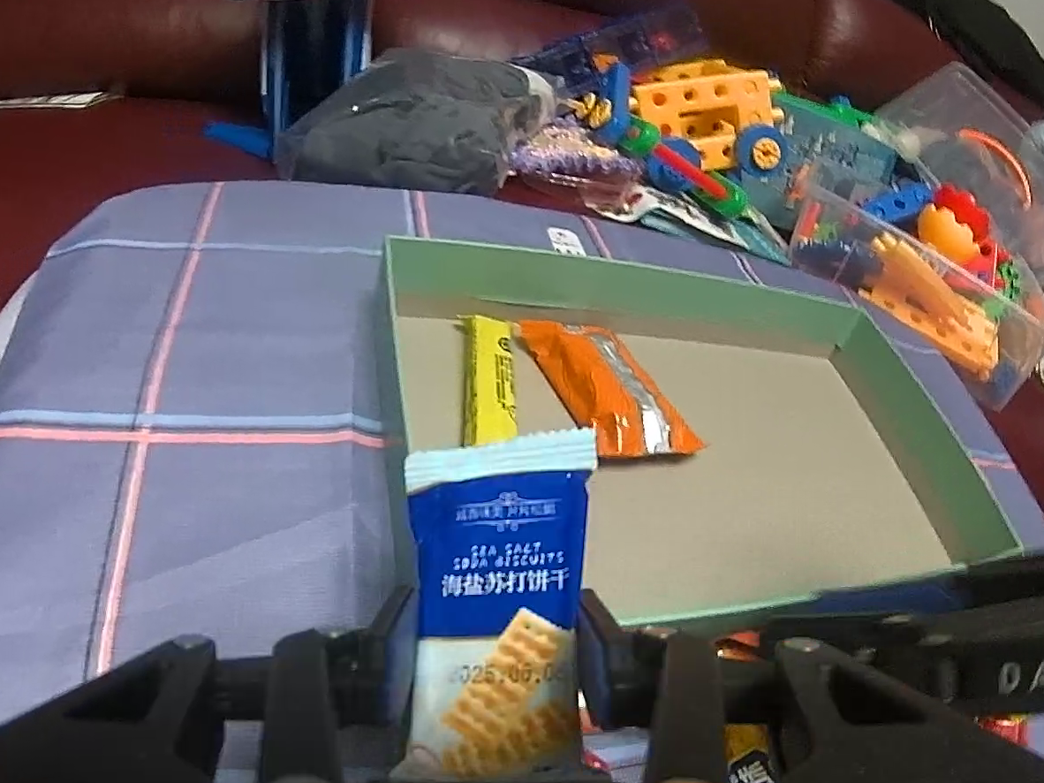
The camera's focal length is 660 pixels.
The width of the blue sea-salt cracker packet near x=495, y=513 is 1.5 in.
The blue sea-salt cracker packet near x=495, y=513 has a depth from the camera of 5.7 in.
